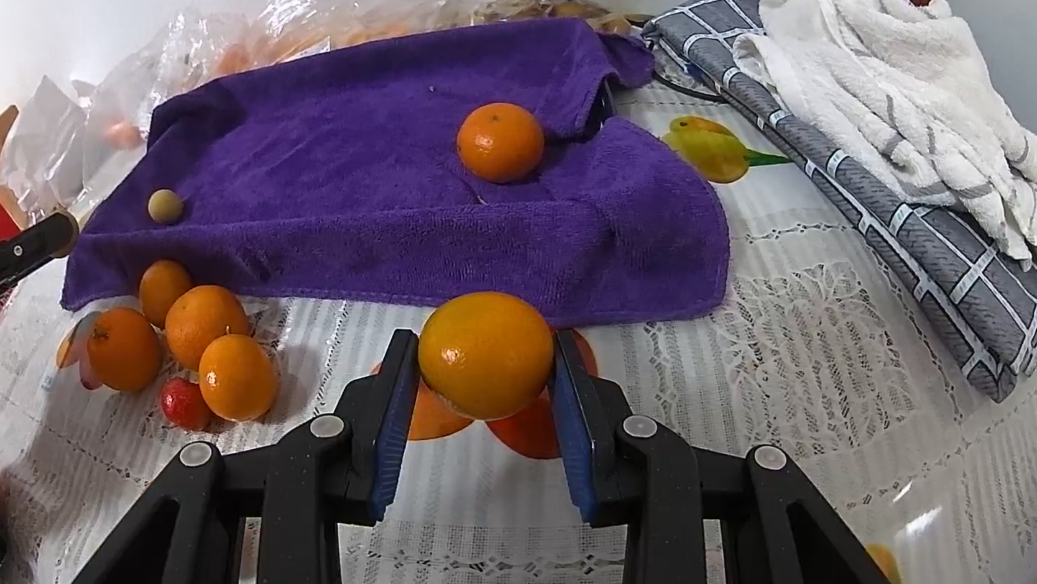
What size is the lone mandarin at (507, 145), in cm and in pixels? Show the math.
Real span ≈ 4.2 cm
Edges: (462, 123), (540, 162)
Span in the image = √((540 - 462)² + (162 - 123)²) = 87 px
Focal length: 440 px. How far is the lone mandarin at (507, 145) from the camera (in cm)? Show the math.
Distance from the camera = focal length · real span / span in the image = 440 · 4.2 / 87 = 21.2 cm
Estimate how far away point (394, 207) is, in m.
0.216
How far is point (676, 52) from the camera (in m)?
0.276
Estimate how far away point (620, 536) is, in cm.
10.0
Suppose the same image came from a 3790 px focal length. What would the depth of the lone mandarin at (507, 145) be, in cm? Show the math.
Distance from the camera = focal length · real span / span in the image = 3790 · 4.2 / 87 = 183.0 cm
